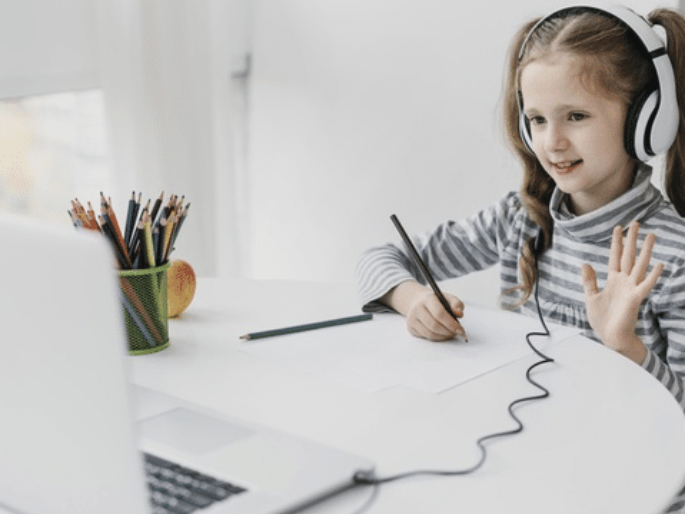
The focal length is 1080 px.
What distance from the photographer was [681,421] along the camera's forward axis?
989 millimetres

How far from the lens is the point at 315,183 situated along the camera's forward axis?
9.04 feet

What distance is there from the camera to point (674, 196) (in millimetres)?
1484

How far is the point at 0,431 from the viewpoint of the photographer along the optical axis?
0.78 meters

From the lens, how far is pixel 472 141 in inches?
96.8

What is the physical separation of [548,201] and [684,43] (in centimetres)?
29

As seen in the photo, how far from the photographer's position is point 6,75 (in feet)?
6.85

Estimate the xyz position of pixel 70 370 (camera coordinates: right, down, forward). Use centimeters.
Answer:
(-18, 7, 71)

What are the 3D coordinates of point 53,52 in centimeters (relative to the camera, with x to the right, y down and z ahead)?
(-58, -41, 216)

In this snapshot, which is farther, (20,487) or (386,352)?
(386,352)

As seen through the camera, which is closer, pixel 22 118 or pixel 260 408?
pixel 260 408

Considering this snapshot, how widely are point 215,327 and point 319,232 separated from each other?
4.92 ft

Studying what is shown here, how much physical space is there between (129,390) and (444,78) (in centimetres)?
189

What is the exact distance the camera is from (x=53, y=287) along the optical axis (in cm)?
70

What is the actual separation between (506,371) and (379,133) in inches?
60.4

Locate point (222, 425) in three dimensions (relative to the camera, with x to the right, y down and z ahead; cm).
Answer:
(-11, 15, 95)

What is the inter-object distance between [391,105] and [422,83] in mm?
104

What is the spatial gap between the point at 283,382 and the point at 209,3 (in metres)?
1.50

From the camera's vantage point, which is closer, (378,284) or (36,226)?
(36,226)

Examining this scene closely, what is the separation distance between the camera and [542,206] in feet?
5.02

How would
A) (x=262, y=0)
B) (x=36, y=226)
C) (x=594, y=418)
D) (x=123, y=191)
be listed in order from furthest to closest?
(x=262, y=0), (x=123, y=191), (x=594, y=418), (x=36, y=226)

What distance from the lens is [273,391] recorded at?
108 centimetres

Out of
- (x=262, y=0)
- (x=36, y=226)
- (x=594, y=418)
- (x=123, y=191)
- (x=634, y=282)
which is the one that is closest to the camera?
(x=36, y=226)
